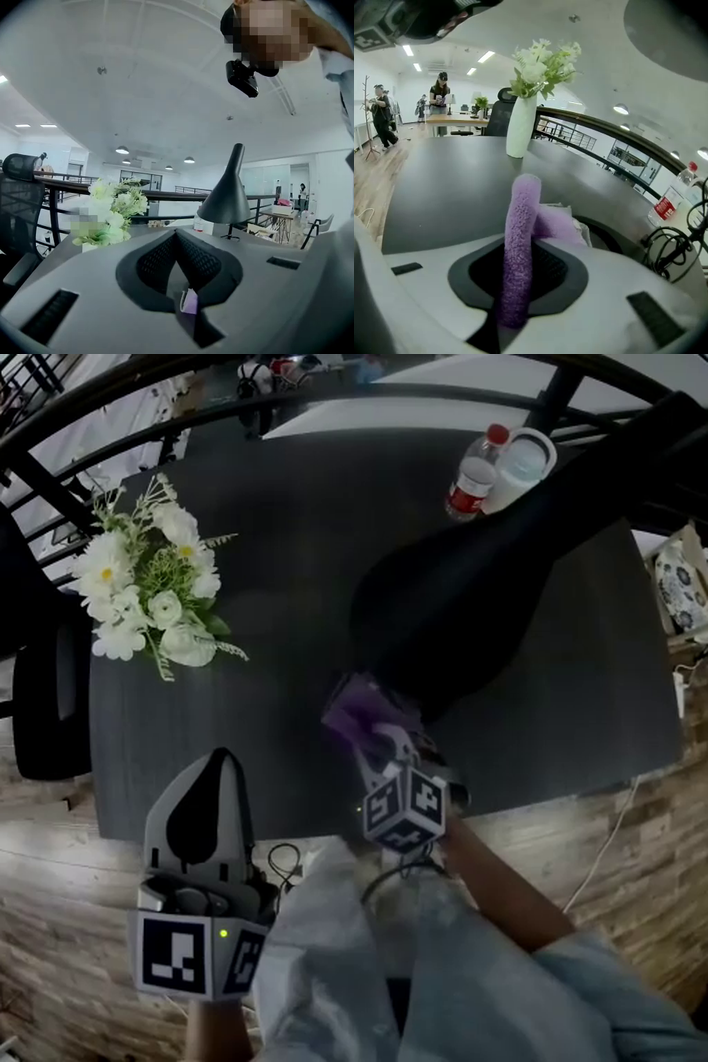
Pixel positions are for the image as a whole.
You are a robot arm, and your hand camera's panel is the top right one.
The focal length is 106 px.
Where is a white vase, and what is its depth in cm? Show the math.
Pixel: (521, 129)
Edge pixels: (508, 122), (533, 128)
Size in the image = sqrt((533 - 508)**2 + (128 - 122)**2) = 26 px
Real size ~ 7.2 cm
Depth = focal length * real size / size in the image = 106 * 7.2 / 26 = 29.4 cm
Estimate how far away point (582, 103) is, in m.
3.382
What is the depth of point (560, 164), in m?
0.385
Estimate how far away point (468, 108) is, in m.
5.033
